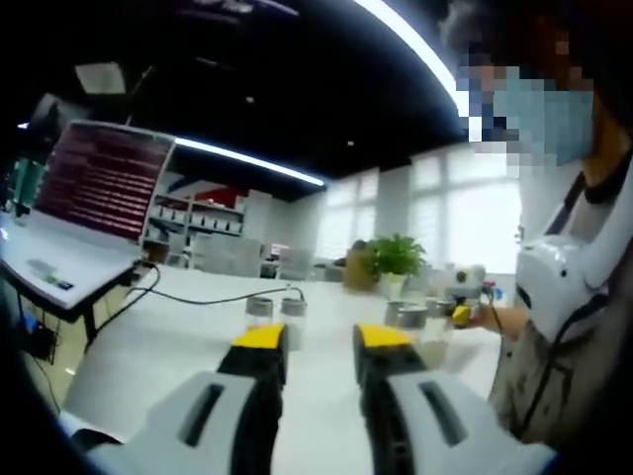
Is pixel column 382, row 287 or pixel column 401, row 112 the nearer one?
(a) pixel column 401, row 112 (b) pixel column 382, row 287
b
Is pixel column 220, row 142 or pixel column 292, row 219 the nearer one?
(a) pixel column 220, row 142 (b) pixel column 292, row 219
a
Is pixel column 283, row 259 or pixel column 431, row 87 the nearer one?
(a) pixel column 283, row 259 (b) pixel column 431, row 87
b
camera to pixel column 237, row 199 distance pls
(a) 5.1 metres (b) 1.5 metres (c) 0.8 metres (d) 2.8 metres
a
